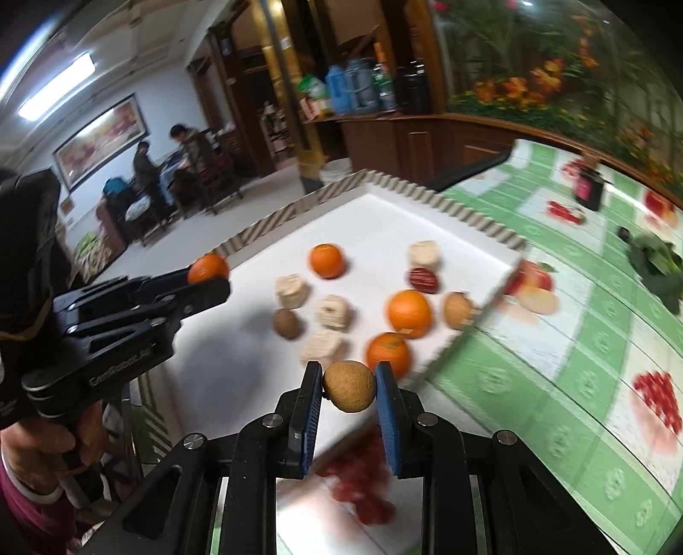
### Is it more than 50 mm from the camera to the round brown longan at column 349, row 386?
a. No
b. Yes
b

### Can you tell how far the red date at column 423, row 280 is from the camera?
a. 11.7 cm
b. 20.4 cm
b

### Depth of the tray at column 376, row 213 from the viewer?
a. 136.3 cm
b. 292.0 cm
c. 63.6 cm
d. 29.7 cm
d

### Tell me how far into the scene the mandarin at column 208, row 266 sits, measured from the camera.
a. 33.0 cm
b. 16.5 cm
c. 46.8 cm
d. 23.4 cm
b

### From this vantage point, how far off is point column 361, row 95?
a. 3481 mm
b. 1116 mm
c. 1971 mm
b

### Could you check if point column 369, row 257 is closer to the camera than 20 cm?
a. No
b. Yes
a

